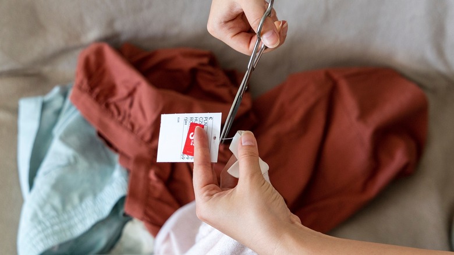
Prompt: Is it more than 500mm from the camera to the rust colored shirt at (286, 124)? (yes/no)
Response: Yes.

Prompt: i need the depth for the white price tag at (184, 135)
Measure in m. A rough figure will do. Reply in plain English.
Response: Relative to the camera, the white price tag at (184, 135) sits at a depth of 0.51m.

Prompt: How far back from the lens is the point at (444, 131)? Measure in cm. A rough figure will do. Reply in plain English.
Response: The camera sees the point at (444, 131) at a depth of 76cm.

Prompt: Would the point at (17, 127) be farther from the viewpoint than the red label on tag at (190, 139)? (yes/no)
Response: Yes.

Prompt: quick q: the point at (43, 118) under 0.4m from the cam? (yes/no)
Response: No.

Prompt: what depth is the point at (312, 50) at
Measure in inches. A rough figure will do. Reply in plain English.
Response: The z-distance from the camera to the point at (312, 50) is 31in.

